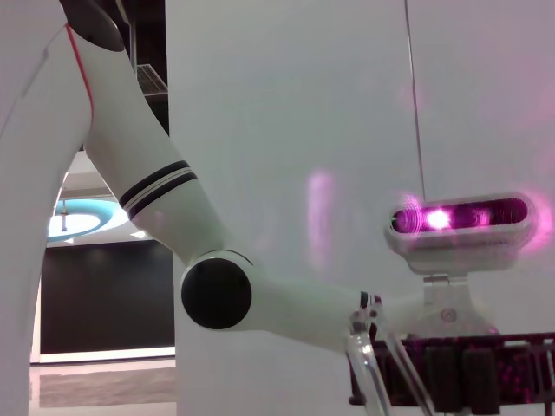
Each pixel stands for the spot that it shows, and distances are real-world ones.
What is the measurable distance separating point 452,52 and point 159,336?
3013mm

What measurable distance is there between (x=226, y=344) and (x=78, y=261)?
3531 millimetres

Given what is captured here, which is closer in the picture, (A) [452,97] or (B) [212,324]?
(B) [212,324]

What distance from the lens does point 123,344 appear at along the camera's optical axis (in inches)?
142.38

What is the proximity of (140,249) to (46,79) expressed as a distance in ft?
11.027

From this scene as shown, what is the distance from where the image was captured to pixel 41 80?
12.17 inches

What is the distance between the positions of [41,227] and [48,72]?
0.308 ft

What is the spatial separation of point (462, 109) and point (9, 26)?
0.617m

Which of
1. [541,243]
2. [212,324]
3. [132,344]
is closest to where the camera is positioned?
[212,324]

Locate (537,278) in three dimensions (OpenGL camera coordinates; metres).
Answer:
(0.343, -0.093, -0.716)

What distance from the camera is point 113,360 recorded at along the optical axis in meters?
3.727

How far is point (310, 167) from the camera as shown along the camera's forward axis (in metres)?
0.761

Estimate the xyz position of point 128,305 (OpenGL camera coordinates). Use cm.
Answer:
(-105.4, -65.3, -359.9)

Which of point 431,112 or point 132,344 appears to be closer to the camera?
point 431,112

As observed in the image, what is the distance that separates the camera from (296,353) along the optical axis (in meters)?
0.740

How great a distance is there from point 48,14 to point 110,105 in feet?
0.328

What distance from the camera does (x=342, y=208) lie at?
29.51 inches

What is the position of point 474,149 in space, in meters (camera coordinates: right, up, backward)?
(0.268, 0.085, -0.741)

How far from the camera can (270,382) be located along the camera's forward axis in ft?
2.425

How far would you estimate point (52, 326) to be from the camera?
13.296ft

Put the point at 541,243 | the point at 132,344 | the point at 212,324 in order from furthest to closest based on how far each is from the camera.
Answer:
the point at 132,344 > the point at 541,243 > the point at 212,324

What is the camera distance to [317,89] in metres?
0.774
